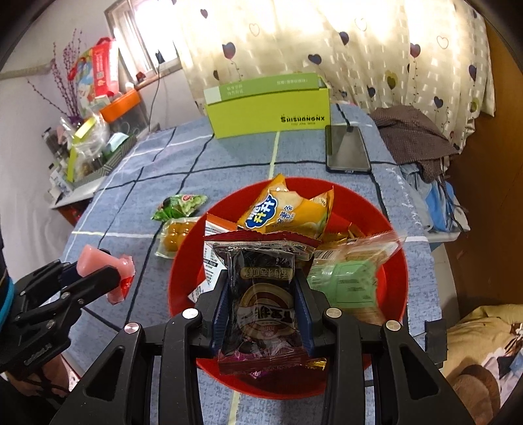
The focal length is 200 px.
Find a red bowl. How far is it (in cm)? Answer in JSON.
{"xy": [397, 248], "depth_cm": 11.4}
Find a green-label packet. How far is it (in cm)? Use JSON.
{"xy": [350, 288], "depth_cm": 11.5}
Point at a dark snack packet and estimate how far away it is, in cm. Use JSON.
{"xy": [265, 294], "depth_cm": 10.4}
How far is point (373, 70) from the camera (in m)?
0.465
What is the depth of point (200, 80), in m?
0.564
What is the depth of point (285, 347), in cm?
10.1
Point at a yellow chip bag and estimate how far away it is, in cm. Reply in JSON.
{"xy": [288, 209], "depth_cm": 17.9}
